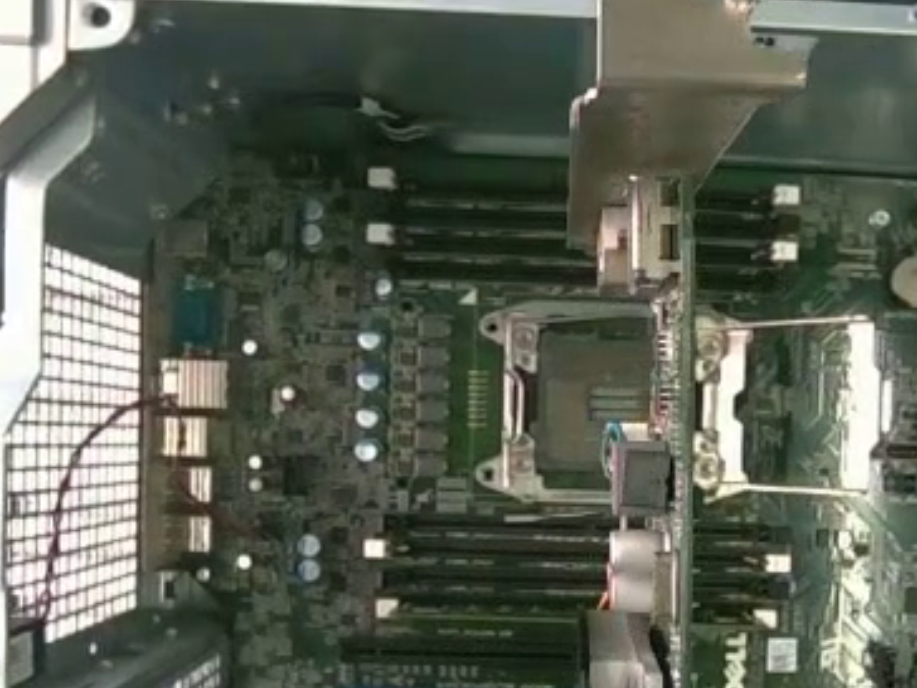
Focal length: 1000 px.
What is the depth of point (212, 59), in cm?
28.1
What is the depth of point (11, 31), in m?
0.220
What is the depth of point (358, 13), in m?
0.232
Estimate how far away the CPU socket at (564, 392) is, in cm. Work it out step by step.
True size ≈ 7.6 cm
Opposite edges: (562, 503), (566, 301)
Size in pixels = √((566 − 562)² + (503 − 301)²) = 202 px
Distance = focal length × true size ÷ size in pixels = 1000 × 7.6 ÷ 202 = 37.6 cm
